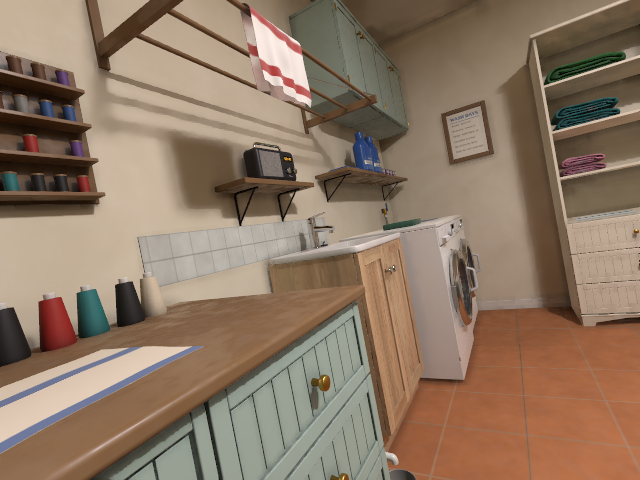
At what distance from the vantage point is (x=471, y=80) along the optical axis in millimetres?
2763

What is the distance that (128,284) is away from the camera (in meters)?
0.816

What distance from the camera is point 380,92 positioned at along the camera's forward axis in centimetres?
241.6

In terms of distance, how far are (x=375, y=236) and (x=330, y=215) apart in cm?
38.7

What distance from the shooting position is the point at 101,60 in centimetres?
97.8

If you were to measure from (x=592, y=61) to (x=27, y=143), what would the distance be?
2.842 m

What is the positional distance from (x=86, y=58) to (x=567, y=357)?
2.466m

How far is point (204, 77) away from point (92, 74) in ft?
1.507

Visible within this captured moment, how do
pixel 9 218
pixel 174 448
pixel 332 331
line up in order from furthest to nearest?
1. pixel 9 218
2. pixel 332 331
3. pixel 174 448

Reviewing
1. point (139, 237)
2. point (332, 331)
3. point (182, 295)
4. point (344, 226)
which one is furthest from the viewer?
point (344, 226)

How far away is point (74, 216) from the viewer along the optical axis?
2.840ft

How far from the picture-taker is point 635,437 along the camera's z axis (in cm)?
118.5

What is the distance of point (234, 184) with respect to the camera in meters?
1.242

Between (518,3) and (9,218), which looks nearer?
(9,218)

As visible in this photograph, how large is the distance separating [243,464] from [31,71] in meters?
1.008

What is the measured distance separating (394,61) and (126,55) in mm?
2570

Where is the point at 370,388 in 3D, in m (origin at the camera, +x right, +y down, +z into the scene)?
(0.111, 0.325, 0.740)

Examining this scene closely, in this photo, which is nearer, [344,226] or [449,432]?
[449,432]

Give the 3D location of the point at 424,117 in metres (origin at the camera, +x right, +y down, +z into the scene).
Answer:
(0.918, -1.076, 2.969)

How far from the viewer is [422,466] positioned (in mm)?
1239

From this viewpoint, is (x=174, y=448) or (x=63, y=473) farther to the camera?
(x=174, y=448)

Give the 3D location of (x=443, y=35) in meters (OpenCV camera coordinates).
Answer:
(1.033, -1.710, 2.827)

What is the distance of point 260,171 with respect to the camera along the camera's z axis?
1398 millimetres
